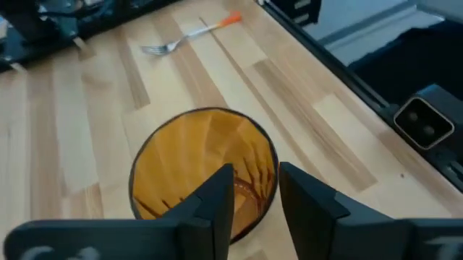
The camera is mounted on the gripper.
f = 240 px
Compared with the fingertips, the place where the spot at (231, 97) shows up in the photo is higher.
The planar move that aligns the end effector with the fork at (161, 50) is 5.0 in left and 2.1 in up.
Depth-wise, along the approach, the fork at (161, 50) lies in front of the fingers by 11.7 in.
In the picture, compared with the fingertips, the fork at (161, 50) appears higher.
